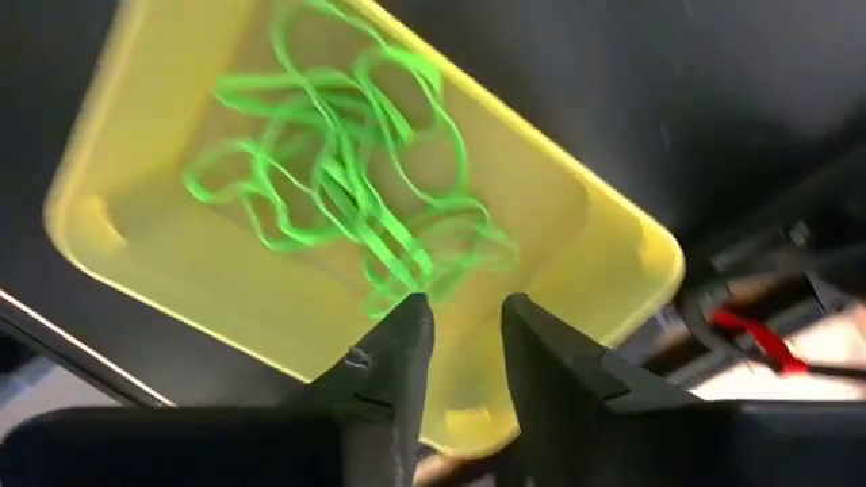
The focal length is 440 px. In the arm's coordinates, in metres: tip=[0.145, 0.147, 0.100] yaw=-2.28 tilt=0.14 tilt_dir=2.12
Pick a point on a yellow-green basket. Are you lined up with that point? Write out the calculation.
Yellow-green basket: pixel (582, 222)
Going straight down, the gripper lands at: (464, 175)
Error right in the picture ≈ 0.057 m
Error up in the picture ≈ -0.022 m
Picture right, in the arm's axes = (cos(yaw), sin(yaw)) = (cos(-2.28), sin(-2.28)) = (-0.651, -0.759)
Picture up, in the arm's axes = (-sin(yaw), cos(yaw)) = (0.759, -0.651)
Move = error right × picture right + error up × picture up = 0.057 × (-0.651, -0.759) + (-0.022) × (0.759, -0.651) = (-0.054, -0.029) m
Target = tip + move = (0.145, 0.147) + (-0.054, -0.029) = (0.091, 0.118) m
Length of the move = √((-0.054)² + (-0.029)²) = 0.061 m
Lined up (within 0.02 m)? 0.061 ≥ 0.02, so no
